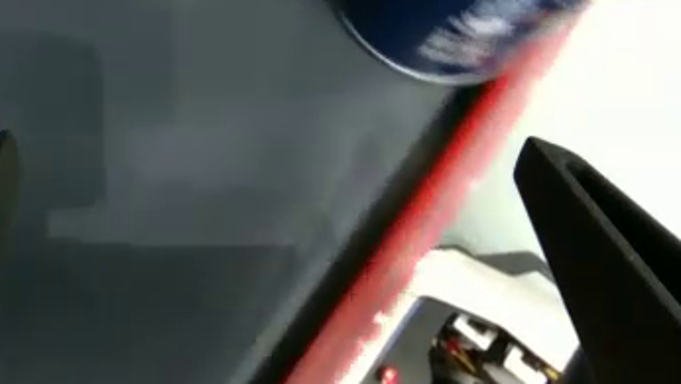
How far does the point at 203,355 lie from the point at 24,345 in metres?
0.044

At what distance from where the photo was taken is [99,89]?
163 mm

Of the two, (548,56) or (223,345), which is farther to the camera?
(548,56)

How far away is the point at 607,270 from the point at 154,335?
0.332ft

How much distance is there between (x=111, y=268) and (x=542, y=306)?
964 millimetres

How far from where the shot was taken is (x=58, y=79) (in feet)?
0.528

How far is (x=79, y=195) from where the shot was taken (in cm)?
15.6

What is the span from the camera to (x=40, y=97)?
15.9 centimetres

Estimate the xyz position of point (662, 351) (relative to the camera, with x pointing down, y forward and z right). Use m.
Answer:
(0.021, 0.096, 0.042)

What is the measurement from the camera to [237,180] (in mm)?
169

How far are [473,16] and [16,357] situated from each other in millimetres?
136

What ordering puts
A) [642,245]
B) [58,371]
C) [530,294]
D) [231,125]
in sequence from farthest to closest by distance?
1. [530,294]
2. [231,125]
3. [58,371]
4. [642,245]

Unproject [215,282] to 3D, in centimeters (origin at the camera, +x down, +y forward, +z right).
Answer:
(2.3, 16.2, -3.2)

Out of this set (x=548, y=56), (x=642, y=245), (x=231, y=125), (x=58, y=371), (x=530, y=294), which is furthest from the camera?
(x=530, y=294)

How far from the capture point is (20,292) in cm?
14.8

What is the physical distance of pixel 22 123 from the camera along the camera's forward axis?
0.156m

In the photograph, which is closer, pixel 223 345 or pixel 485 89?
pixel 223 345

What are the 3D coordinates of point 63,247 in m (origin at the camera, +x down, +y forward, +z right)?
(0.014, 0.153, -0.069)

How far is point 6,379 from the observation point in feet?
0.469

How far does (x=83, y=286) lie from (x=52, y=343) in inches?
0.61

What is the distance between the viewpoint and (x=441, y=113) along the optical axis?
19.2 cm

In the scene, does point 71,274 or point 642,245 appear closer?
point 642,245

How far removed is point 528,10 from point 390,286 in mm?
77
